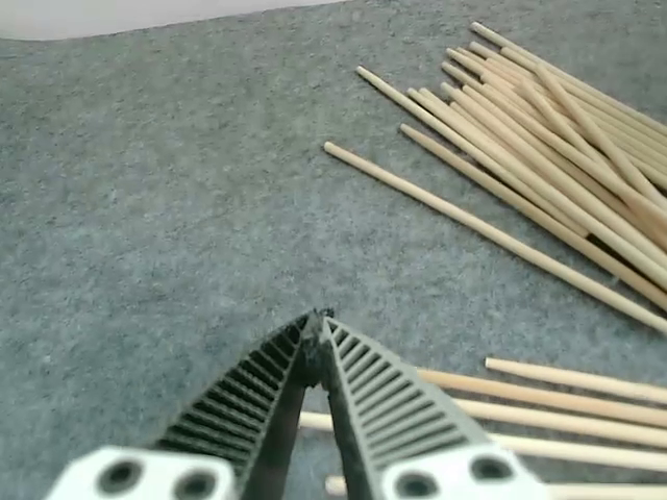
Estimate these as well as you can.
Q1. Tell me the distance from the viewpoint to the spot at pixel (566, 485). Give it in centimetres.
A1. 16.0

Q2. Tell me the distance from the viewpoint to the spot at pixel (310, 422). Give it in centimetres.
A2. 18.9

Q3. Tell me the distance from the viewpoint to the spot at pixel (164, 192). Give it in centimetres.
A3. 29.4

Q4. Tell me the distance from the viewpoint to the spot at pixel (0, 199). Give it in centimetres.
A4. 31.8

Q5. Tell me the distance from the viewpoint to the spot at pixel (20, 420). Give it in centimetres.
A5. 21.5

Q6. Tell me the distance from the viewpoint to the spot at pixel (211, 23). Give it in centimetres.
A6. 41.9

